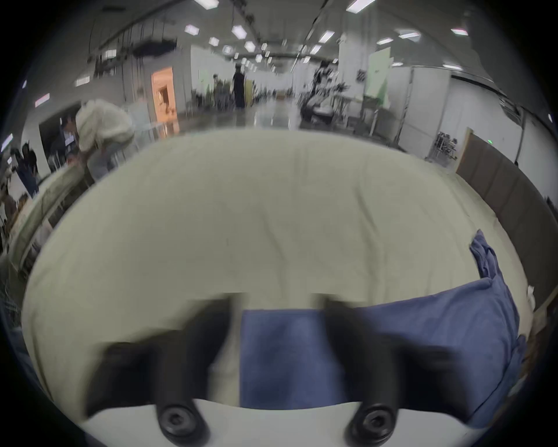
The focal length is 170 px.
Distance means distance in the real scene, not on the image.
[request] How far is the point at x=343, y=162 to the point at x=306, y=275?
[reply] 0.368 meters.
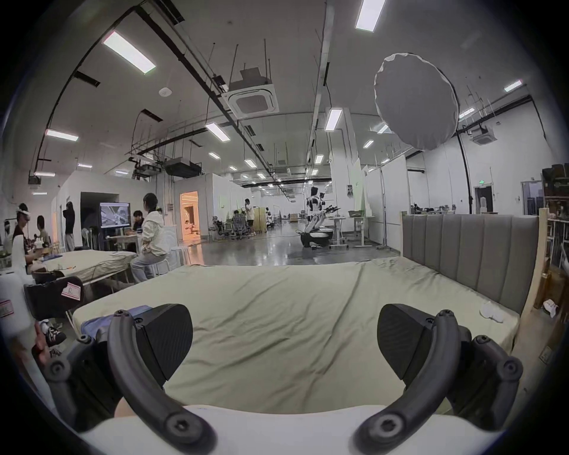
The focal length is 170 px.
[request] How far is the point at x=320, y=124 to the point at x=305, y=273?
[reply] 7.610 meters.
